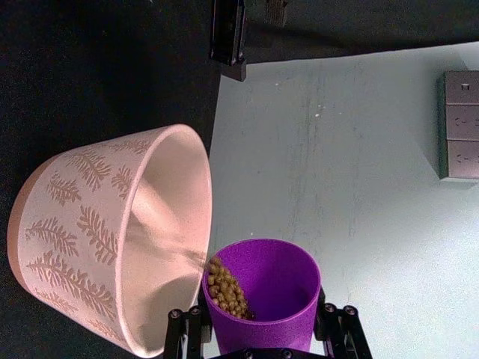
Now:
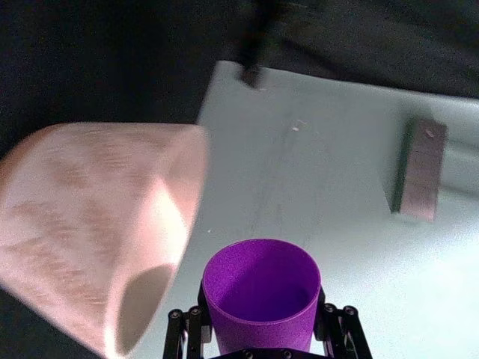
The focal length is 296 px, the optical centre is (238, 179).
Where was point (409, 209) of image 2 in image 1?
[460, 170]
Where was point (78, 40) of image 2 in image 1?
[64, 76]
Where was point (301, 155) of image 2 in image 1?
[328, 140]
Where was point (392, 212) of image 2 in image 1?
[440, 177]
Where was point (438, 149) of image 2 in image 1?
[477, 98]
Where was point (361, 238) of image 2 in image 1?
[412, 211]
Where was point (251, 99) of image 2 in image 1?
[266, 97]
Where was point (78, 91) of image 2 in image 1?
[75, 121]
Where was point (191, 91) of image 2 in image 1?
[196, 101]
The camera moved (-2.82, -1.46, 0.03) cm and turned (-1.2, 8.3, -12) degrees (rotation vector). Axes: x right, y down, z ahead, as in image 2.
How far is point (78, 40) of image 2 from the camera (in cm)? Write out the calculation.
Same point in image 1: (64, 76)
Lens distortion: small
Corrected for the turn = (64, 76) rotated by (1.2, -8.3, 12) degrees = (29, 16)
Disparity in x = 29 - 78 = -49 px
Pixels from centre = 29 - 238 = -209 px
Depth = (focal length × move right - pixels from centre × move ahead) / disparity = (296 × (-2.82) - (-209) × 0.03) / (-49) = (-834.72 - (-6.27)) / (-49) = -828.45 / (-49) = 16.9 cm
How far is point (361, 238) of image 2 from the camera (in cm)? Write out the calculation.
Same point in image 1: (412, 211)
Lens distortion: small
Corrected for the turn = (412, 211) rotated by (1.2, -8.3, 12) degrees = (350, 232)
Disparity in x = 350 - 361 = -11 px
Pixels from centre = 350 - 238 = 112 px
Depth = (focal length × move right - pixels from centre × move ahead) / disparity = (296 × (-2.82) - 112 × 0.03) / (-11) = (-834.72 - 3.36) / (-11) = -838.08 / (-11) = 76.2 cm
